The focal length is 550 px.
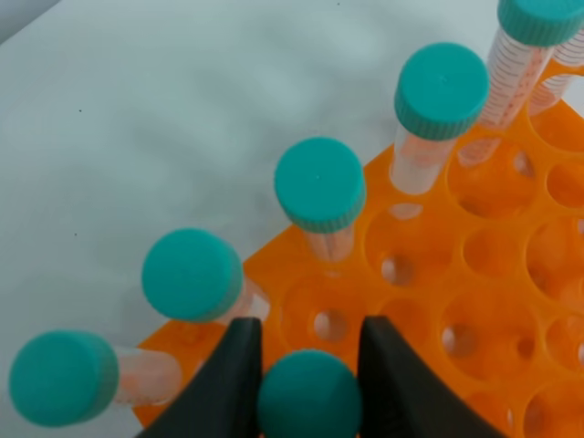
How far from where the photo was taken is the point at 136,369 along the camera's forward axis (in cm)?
13.7

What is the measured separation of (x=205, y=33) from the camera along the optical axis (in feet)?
0.89

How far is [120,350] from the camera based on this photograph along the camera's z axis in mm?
133

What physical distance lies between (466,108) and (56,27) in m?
0.23

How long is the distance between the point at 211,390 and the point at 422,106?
79mm

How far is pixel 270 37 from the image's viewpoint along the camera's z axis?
26.7cm

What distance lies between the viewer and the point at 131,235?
245 mm

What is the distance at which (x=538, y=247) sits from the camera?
0.21 meters

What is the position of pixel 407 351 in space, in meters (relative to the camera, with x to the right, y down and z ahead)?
(0.019, 0.022, 0.097)

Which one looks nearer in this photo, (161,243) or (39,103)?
(161,243)

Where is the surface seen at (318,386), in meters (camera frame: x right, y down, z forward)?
(0.004, 0.029, 0.097)

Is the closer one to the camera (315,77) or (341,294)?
(341,294)

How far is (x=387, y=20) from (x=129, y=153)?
5.38 inches

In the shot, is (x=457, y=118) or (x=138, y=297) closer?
(x=457, y=118)

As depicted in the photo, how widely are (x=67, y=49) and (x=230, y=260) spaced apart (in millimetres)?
202

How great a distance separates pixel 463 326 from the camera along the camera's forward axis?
0.21 meters

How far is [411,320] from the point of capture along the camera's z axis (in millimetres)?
185

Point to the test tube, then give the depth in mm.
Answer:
(307,400), 96 mm
